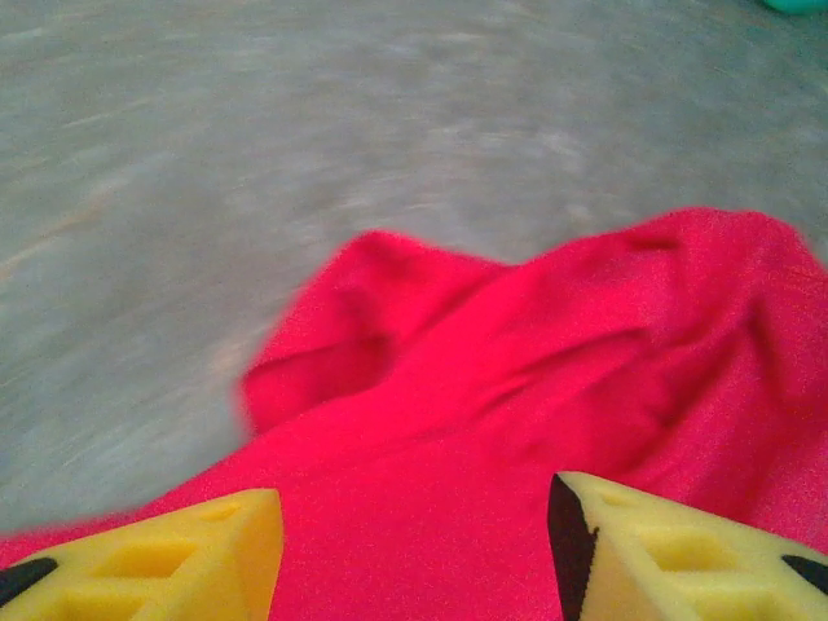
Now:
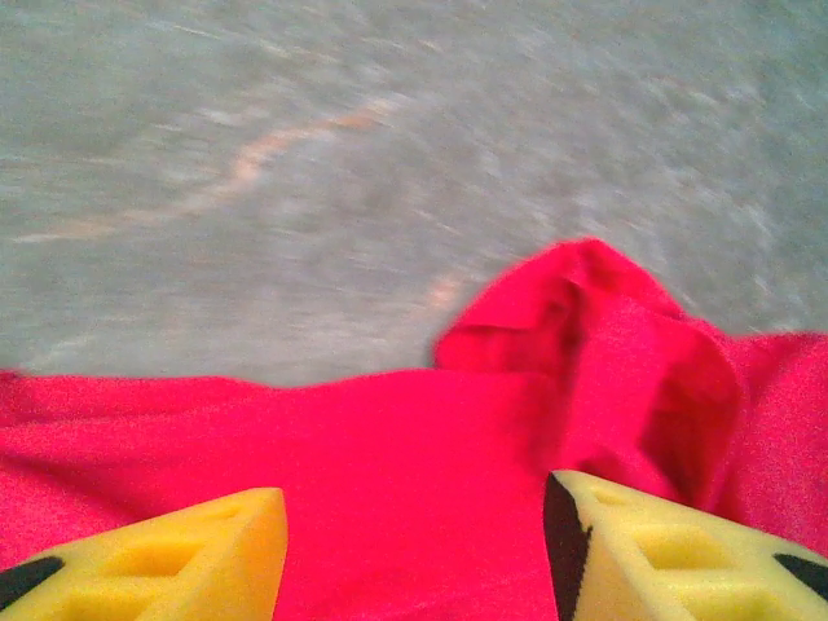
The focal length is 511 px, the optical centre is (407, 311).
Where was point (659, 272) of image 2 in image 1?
[459, 244]
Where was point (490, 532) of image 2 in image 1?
[331, 592]
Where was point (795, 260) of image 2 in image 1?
[610, 172]
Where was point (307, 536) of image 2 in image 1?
out of view
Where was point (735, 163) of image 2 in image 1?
[515, 93]
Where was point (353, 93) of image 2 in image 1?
[71, 188]
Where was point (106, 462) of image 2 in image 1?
out of view
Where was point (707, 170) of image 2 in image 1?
[485, 113]
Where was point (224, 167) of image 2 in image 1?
out of view
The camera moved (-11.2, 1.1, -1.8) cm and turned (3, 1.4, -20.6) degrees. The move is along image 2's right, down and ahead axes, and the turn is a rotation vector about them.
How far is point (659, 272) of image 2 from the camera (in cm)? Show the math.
Same point in image 1: (459, 244)
Lens distortion: small
With the camera's turn undone = (459, 244) rotated by (-3, -1.4, 20.6) degrees = (462, 291)
Parallax in x = 462 - 659 = -197 px
Pixels from centre = 462 - 407 = 55 px
Depth = (focal length × move right - pixels from centre × move ahead) / parallax = (511 × (-11.2) - 55 × (-1.8)) / (-197) = (-5723.2 - (-99)) / (-197) = -5624.2 / (-197) = 28.5 cm
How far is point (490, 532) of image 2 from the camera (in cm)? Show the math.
Same point in image 1: (331, 592)
Lens distortion: small
With the camera's turn undone = (331, 592) rotated by (-3, -1.4, 20.6) degrees = (214, 580)
Parallax in x = 214 - 490 = -276 px
Pixels from centre = 214 - 407 = -193 px
Depth = (focal length × move right - pixels from centre × move ahead) / parallax = (511 × (-11.2) - (-193) × (-1.8)) / (-276) = (-5723.2 - 347.4) / (-276) = -6070.6 / (-276) = 22.0 cm
